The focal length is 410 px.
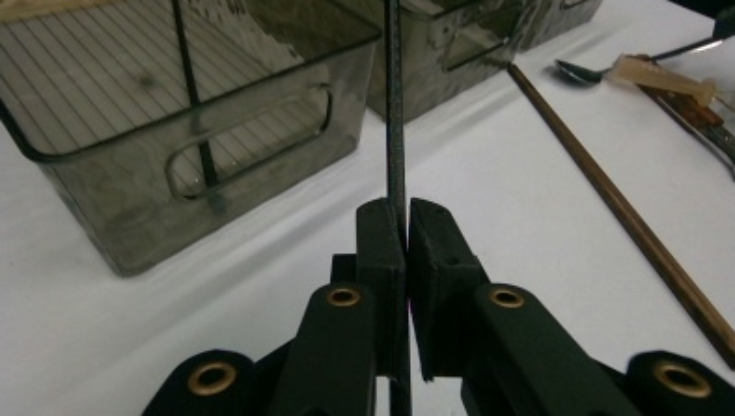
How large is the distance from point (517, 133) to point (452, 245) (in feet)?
0.758

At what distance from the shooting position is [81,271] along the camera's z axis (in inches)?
7.05

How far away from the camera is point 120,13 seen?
0.305 metres

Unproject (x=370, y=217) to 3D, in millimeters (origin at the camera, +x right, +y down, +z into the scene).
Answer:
(1, 2, 97)

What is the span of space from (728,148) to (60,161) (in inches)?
16.21

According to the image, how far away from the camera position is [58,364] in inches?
6.09

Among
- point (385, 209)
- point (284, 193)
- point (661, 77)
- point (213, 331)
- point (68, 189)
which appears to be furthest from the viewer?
point (661, 77)

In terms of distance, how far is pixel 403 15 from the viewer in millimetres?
216

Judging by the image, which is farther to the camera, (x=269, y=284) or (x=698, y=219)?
(x=698, y=219)

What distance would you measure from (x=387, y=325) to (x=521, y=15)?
29.1 cm

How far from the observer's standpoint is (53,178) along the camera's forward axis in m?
0.127

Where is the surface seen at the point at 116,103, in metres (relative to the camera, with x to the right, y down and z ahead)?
(-0.155, -0.065, 0.246)

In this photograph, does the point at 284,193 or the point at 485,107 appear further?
the point at 485,107

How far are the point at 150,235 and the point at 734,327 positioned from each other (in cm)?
29.2

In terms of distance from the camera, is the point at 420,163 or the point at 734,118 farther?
the point at 734,118

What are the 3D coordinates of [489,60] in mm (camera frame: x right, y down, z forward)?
(93, -112, 306)

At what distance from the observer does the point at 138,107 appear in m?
0.246

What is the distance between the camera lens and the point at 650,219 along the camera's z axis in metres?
0.254

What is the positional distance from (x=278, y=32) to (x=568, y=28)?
296 mm

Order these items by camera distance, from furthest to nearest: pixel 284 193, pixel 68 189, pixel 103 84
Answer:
pixel 103 84 > pixel 284 193 > pixel 68 189

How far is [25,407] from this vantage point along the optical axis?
0.145 meters

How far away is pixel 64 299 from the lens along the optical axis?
170mm

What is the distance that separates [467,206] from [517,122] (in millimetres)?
99
